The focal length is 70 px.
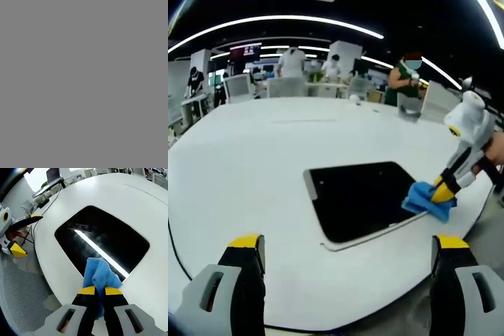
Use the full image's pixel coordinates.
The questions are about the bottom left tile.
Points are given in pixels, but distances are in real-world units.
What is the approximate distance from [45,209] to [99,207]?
35.3cm

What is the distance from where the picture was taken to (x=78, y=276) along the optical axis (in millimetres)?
153

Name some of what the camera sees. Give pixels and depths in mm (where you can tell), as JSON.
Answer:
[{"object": "grey mesh chair", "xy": [22, 287]}, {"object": "mirror", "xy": [100, 243]}, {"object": "blue cleaning cloth", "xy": [100, 274], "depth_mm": 101}]

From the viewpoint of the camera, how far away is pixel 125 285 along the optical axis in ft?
0.38

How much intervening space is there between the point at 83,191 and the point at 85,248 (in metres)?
0.35

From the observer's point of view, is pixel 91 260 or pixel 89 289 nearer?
pixel 89 289

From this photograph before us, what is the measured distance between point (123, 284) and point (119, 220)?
15.4 centimetres

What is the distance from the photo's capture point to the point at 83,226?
192 millimetres

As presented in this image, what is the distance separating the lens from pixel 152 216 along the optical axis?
0.14 metres

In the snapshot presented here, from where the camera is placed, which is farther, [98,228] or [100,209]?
[100,209]

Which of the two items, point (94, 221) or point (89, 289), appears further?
point (94, 221)

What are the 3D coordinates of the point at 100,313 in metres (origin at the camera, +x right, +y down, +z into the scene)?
(0.022, 0.098, 0.087)

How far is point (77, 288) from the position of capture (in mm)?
145

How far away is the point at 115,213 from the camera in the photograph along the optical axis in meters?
0.18

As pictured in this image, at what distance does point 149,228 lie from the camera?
132 millimetres

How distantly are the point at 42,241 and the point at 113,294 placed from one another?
27.1 centimetres

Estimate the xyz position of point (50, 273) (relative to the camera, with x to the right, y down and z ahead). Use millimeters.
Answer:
(-91, 57, 181)

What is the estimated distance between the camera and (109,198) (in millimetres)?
217
